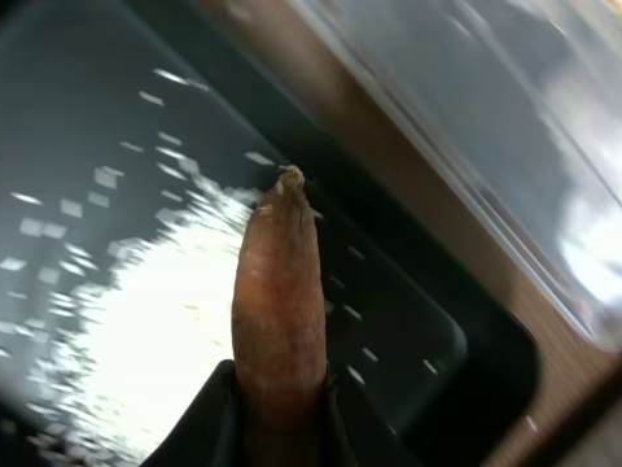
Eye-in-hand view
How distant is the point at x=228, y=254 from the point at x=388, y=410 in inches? About 4.2 in.
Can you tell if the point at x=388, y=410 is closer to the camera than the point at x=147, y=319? No
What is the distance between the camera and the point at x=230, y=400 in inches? Roughly 2.9 in from the viewpoint.
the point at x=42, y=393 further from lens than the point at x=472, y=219 No
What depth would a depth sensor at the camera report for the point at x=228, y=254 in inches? It's about 7.2 in away.
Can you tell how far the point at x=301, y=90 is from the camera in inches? Somewhere near 7.4 in.
